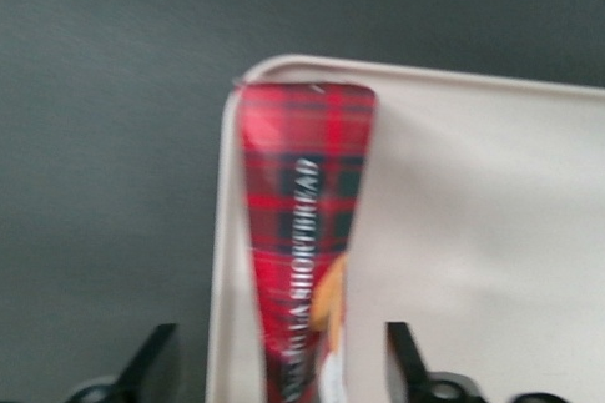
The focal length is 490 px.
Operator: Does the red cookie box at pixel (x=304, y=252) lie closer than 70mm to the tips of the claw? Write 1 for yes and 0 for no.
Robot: 1
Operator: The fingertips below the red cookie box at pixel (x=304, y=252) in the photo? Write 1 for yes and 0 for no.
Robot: 1
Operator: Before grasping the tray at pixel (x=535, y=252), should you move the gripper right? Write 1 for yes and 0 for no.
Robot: 1
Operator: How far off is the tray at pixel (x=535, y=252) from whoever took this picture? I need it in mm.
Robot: ~266mm
